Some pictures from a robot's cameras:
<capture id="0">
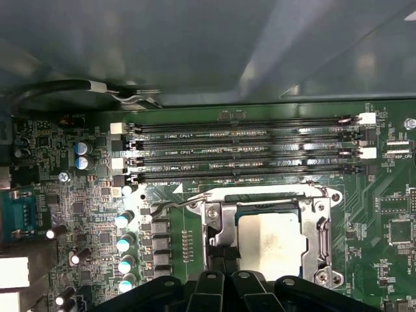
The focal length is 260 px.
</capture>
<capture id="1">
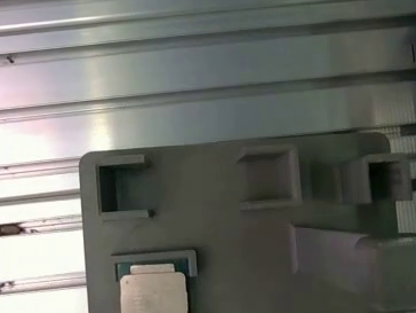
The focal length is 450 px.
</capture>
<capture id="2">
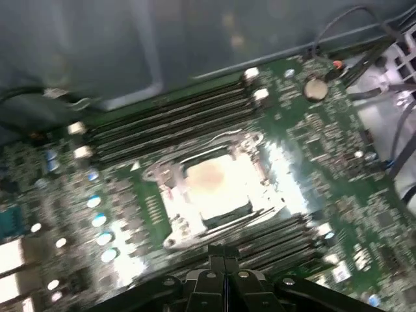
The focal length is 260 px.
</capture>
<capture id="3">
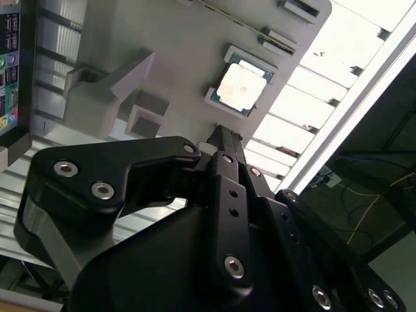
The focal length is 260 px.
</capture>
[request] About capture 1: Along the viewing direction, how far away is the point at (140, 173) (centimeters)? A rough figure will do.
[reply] 31
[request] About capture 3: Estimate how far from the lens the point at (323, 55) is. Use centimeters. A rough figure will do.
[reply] 27
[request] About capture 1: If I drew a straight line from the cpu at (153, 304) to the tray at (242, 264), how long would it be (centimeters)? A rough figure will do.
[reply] 7
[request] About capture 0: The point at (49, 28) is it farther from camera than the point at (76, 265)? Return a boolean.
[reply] false
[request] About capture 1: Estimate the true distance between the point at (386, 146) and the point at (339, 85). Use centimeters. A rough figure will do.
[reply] 5
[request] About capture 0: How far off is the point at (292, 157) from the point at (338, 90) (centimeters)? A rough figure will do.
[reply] 5
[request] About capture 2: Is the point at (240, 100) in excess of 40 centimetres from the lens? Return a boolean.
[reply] false
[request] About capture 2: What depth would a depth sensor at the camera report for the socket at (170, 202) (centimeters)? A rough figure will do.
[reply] 20
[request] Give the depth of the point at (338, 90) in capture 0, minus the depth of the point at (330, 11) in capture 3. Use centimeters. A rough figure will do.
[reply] -9
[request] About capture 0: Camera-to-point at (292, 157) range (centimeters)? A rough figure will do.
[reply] 17
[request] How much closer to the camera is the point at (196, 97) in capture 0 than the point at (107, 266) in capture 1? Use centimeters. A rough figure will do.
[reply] 14
